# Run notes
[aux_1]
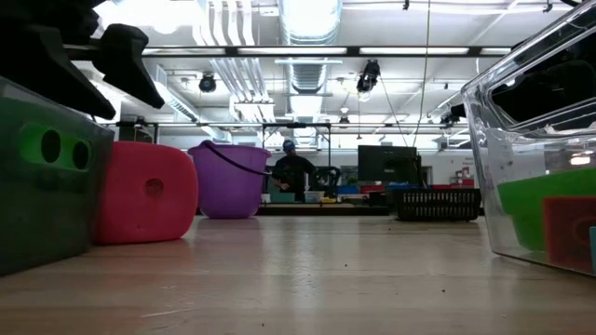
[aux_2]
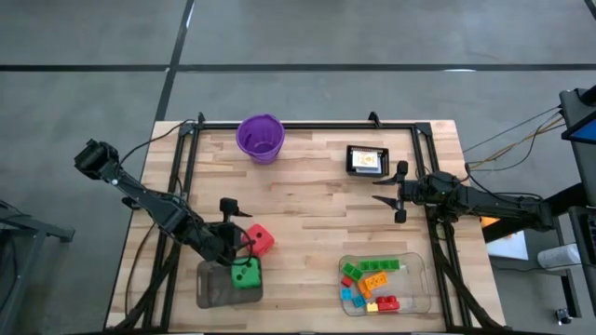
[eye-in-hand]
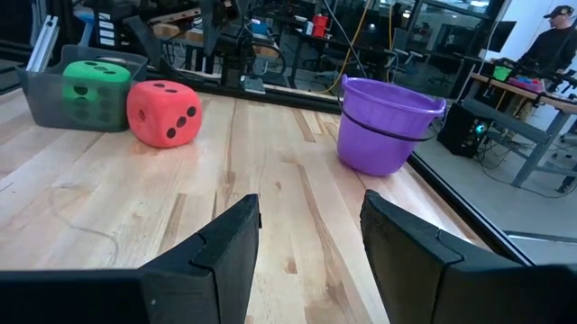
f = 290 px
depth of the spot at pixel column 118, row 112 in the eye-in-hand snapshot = 43.3 centimetres
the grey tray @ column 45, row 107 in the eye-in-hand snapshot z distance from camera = 40.7 centimetres
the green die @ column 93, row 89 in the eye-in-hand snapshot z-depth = 40.4 centimetres
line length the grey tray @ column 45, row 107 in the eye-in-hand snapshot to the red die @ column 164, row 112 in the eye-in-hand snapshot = 17.0 centimetres
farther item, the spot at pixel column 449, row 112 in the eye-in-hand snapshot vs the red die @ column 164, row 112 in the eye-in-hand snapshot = The spot at pixel column 449, row 112 in the eye-in-hand snapshot
